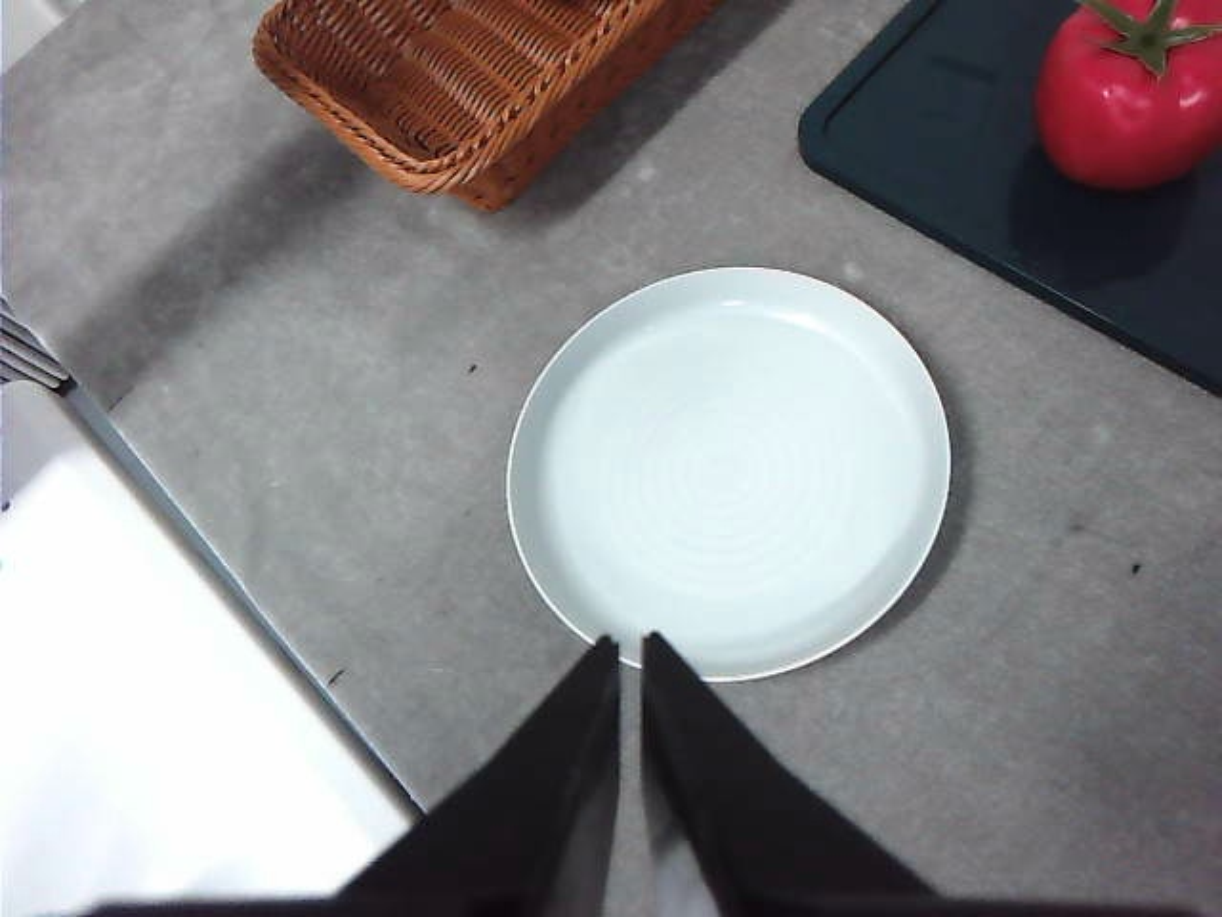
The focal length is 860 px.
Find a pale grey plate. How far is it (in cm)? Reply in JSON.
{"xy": [726, 469], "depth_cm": 37.1}
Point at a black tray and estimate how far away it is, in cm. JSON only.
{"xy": [955, 134], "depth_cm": 40.3}
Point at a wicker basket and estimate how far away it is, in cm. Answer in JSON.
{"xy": [461, 79], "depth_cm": 49.4}
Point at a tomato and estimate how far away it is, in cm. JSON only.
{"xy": [1127, 94], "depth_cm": 32.0}
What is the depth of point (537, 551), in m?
0.37
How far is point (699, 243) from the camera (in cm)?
42.1
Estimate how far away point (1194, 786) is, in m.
0.29
